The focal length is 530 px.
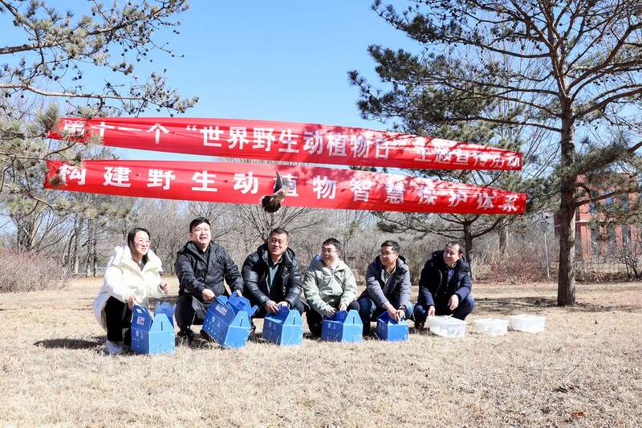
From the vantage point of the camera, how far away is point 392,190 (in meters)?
7.10

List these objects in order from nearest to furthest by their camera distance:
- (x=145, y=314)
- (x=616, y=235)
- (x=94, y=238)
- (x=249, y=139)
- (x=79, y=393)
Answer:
(x=79, y=393), (x=145, y=314), (x=249, y=139), (x=616, y=235), (x=94, y=238)

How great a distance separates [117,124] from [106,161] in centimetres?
44

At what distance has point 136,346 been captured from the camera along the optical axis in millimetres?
4156

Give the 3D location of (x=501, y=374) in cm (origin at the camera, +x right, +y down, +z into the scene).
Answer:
(121, 107, 355)

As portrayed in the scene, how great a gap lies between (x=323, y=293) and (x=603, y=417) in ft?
9.41

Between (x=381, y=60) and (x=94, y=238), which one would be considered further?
(x=94, y=238)

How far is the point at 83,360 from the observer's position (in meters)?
3.91

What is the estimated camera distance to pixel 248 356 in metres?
4.04

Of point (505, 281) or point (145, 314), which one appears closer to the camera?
point (145, 314)

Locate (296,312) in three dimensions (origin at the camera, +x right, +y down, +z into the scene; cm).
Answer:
(-21, 85, 458)

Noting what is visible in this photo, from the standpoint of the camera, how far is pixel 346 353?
166 inches

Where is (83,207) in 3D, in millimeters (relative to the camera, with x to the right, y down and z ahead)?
(-3012, -82, 6746)

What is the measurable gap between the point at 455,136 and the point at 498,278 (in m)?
7.44

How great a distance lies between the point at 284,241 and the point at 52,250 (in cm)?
1816

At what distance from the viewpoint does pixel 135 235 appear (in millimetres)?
4363

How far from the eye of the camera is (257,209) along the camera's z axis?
17.3m

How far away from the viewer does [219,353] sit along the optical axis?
4.11 meters

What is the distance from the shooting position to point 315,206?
22.4 ft

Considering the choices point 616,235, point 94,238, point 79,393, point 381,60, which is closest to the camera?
point 79,393

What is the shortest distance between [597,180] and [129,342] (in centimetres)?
650

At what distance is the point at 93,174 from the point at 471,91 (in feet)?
18.9

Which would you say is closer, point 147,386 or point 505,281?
point 147,386
